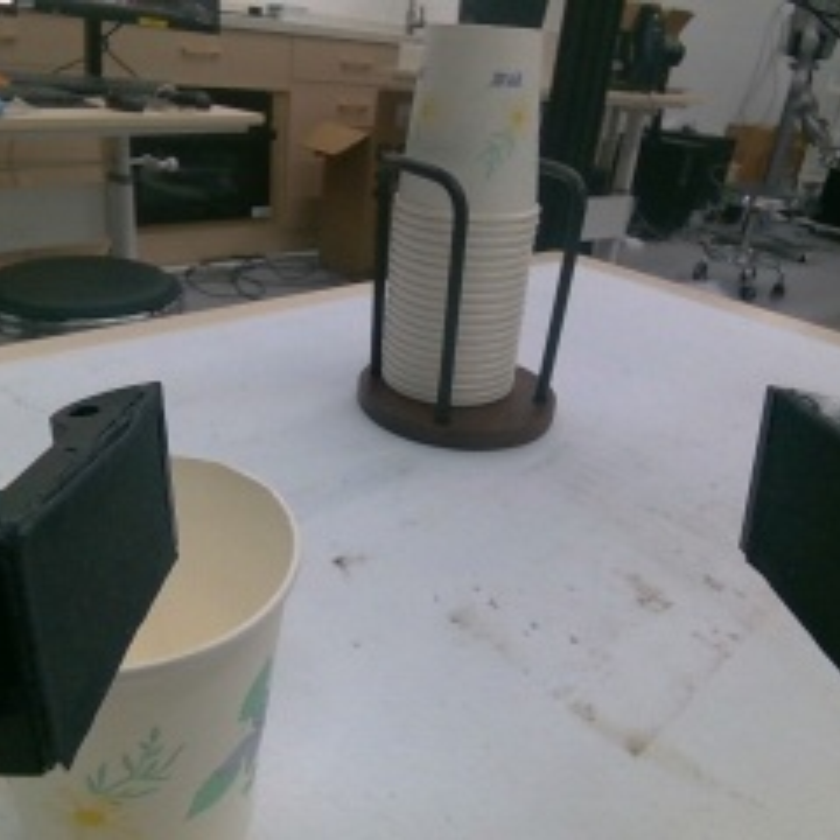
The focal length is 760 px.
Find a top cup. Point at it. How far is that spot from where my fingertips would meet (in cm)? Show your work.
Where the fingertips would meet: pixel (457, 469), depth ≈ 11.4 cm
Top cup: pixel (477, 96), depth ≈ 33.1 cm
Forward = object depth - fingertip depth = 33.1 - 11.4 = 21.7 cm
Right of the fingertips ≈ 2.8 cm
Down from the fingertips ≈ -14.9 cm
Distance = √(forward² + right² + down²) = √(21.7² + 2.8² + (-14.9)²) = 26.5 cm
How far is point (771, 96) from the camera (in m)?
4.394
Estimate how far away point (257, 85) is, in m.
2.678
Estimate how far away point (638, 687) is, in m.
0.244
